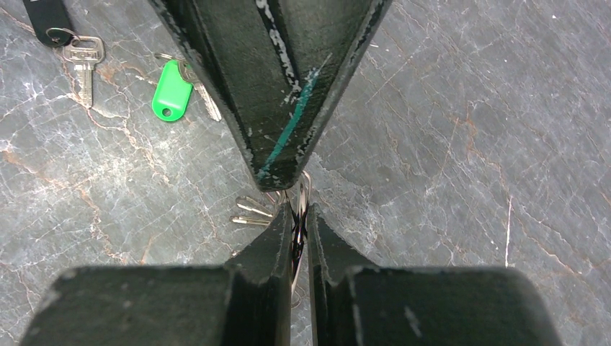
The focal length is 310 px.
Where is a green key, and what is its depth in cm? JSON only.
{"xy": [172, 93], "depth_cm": 22.4}
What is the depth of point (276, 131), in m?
0.091
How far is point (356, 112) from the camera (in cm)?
26.3
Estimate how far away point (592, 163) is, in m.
0.322
